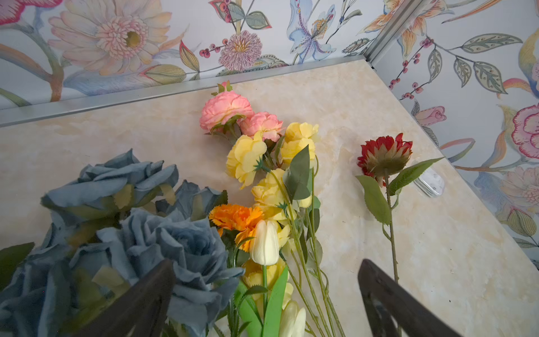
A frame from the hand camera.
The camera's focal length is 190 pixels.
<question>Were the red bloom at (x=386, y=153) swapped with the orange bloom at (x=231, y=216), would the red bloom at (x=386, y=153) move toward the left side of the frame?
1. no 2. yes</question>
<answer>2. yes</answer>
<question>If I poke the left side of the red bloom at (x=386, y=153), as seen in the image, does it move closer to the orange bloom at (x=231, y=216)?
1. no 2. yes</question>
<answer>1. no</answer>
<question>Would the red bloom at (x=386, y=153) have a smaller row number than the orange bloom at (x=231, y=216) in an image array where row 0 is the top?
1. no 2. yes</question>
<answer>2. yes</answer>
